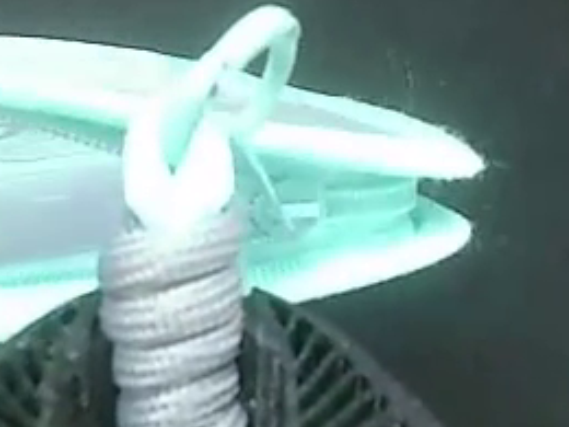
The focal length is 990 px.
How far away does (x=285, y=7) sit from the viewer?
1.222ft

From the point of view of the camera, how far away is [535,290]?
0.37 m

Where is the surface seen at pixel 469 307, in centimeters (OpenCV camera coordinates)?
(6.6, 3.4, 36.2)

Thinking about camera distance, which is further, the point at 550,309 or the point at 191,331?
the point at 550,309

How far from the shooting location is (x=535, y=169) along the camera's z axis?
388 millimetres

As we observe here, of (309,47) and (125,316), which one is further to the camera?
(309,47)

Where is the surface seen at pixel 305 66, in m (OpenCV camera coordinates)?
(0.008, -0.054, 0.368)

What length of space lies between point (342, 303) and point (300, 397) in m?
0.23

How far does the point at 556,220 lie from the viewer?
0.38m

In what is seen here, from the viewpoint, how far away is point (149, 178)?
0.412 feet

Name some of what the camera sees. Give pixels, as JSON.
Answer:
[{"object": "grey-bound cord", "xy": [178, 410]}]

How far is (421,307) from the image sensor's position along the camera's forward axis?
356mm

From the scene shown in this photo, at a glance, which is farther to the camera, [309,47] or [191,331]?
[309,47]

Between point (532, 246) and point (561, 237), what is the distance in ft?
0.04

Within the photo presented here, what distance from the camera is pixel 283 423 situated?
11.2 centimetres

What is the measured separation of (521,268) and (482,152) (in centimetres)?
4.6

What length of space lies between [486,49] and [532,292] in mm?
98

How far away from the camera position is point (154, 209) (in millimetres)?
124
